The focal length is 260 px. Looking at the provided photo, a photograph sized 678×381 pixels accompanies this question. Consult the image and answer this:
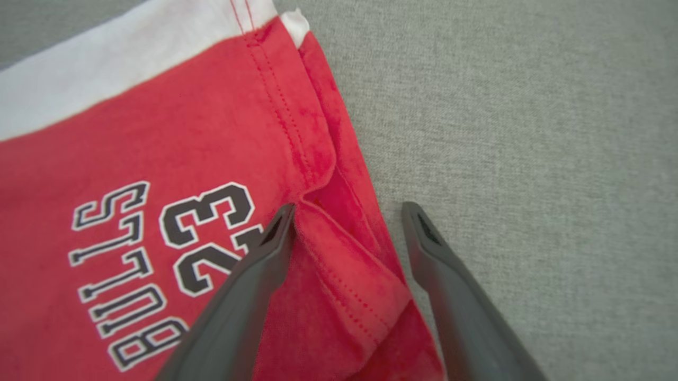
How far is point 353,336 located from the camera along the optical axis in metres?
0.084

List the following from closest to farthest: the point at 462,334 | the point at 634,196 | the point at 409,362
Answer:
the point at 462,334 < the point at 409,362 < the point at 634,196

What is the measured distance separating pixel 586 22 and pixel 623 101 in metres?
0.049

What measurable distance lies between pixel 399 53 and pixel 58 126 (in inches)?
5.97

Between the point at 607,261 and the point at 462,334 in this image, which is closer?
the point at 462,334

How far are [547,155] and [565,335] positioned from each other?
2.74 inches

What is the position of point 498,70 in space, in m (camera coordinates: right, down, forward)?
(0.073, -0.055, 0.120)

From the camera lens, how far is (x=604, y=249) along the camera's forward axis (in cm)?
9.9

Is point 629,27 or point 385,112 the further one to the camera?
point 629,27

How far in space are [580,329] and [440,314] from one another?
0.218ft

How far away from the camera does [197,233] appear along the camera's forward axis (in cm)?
9.2

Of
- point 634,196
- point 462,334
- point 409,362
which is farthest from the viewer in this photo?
point 634,196

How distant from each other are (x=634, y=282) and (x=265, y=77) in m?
0.168

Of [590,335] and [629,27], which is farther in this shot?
[629,27]

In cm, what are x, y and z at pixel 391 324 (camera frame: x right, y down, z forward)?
(1.7, 4.4, 8.5)

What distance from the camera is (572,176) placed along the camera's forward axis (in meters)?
0.107

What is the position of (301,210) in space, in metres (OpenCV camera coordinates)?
(-0.014, 0.008, 0.095)

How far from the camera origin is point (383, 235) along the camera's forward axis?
9.6 cm

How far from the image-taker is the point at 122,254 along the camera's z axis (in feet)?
0.290

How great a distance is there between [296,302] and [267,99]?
79 millimetres

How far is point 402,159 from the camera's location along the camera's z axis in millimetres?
106

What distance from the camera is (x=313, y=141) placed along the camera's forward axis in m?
0.102

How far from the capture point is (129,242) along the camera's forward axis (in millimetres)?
90
